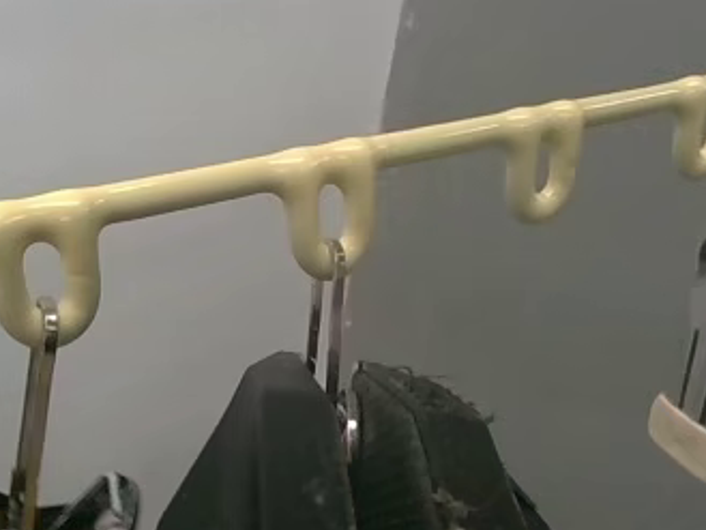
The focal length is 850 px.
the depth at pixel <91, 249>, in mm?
About 111mm
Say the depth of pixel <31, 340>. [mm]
About 111mm
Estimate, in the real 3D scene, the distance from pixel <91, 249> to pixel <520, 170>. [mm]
About 73mm
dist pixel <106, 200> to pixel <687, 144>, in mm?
About 114mm
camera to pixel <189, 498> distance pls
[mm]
About 72mm
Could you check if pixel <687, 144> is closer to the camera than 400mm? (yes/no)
Yes
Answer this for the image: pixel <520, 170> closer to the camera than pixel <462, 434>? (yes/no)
No
